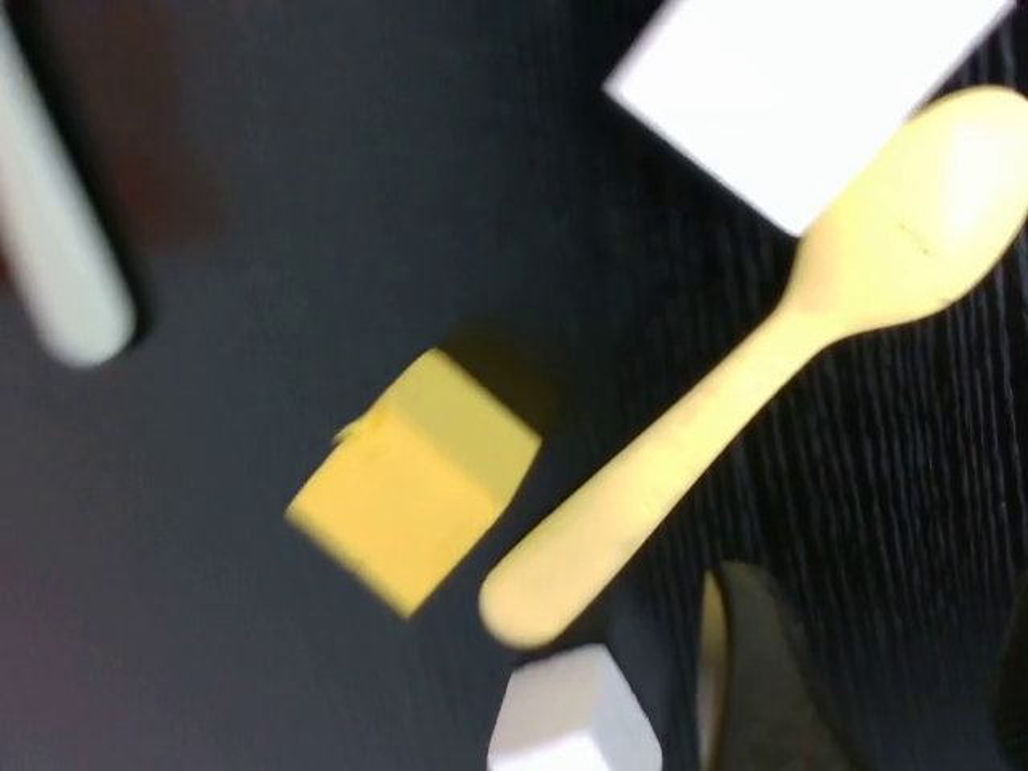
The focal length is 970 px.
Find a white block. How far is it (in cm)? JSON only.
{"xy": [803, 89], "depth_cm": 17.7}
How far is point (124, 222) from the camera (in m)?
0.243
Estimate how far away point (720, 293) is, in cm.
21.2
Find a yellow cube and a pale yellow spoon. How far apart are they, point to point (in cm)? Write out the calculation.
Yellow cube: pixel (415, 476), depth: about 21.7 cm
Pale yellow spoon: pixel (755, 355), depth: about 20.7 cm
Difference in the image plane: about 7.8 cm
Depth difference = 21.7 - 20.7 = 1.0 cm
Distance = sqrt(difference in the image plane^2 + depth difference^2) = sqrt(7.8^2 + 1.0^2) = 7.9 cm
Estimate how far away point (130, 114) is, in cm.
23.5
